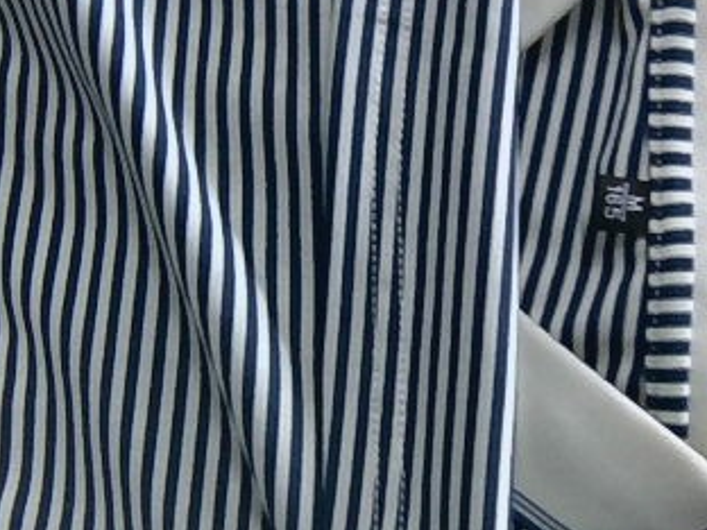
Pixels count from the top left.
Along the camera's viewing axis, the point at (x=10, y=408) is 29 centimetres out.
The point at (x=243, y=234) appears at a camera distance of 28 centimetres.
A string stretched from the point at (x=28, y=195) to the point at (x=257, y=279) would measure 7 centimetres.
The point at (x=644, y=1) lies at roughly 26 centimetres from the camera.
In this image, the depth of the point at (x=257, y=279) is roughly 28 centimetres.
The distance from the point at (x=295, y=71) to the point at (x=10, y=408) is 12 centimetres.
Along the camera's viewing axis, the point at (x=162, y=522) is 27 centimetres out.
